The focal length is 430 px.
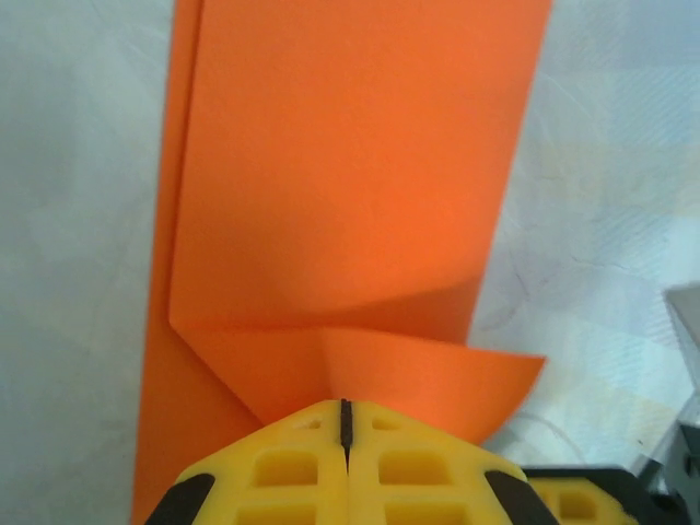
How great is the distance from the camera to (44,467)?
0.218 feet

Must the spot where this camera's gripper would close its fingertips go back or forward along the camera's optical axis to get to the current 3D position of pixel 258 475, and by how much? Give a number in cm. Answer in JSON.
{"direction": "back", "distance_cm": 2.3}

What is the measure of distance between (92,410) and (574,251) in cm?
18.0

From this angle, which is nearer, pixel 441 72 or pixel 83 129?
pixel 83 129

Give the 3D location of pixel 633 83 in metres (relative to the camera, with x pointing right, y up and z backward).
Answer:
(0.125, 0.078, -0.183)

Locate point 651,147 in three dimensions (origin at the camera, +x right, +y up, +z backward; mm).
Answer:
(156, 59, -215)

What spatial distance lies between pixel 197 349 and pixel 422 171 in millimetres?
68

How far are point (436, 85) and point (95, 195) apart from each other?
0.08 meters

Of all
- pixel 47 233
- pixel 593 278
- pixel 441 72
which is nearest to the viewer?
pixel 47 233

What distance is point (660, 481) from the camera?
0.40m

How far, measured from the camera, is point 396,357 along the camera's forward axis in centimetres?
11.1

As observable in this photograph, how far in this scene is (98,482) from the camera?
7.3 cm

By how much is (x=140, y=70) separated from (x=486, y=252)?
106 millimetres

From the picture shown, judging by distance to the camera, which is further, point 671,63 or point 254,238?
point 671,63

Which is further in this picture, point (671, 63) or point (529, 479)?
point (671, 63)

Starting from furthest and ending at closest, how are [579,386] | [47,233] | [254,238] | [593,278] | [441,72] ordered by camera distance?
[579,386]
[593,278]
[441,72]
[254,238]
[47,233]

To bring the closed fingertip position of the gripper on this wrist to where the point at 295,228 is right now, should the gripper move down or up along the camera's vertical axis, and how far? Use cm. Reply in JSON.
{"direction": "up", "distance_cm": 4.2}

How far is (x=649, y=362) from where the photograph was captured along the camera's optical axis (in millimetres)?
316

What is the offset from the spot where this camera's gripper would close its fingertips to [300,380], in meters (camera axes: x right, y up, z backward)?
(-0.011, 0.009, -0.003)

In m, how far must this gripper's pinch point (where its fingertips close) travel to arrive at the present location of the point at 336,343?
0.02

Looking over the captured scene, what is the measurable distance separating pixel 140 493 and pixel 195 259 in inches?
1.75

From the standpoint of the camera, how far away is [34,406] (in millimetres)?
64

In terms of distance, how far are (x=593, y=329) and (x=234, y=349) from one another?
20.1 centimetres

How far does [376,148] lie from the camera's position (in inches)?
3.79

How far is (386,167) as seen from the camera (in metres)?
0.10

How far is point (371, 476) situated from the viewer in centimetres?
6.2

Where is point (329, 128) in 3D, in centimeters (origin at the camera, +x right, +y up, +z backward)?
(-0.3, 2.8, -8.7)
